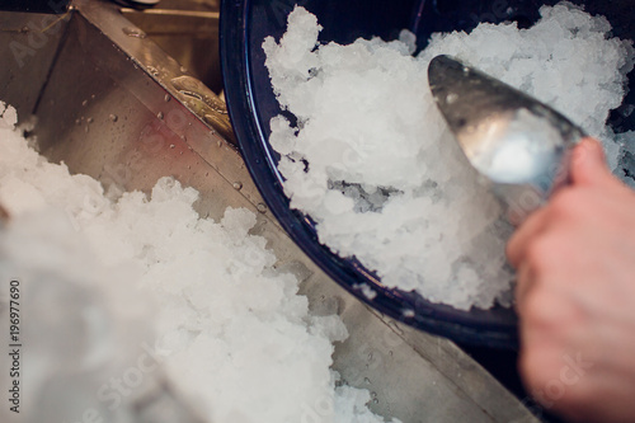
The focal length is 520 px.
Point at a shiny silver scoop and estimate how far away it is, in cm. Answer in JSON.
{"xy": [504, 134], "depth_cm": 35.2}
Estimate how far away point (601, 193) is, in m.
0.321
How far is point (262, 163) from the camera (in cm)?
44.3
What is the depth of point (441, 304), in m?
0.394
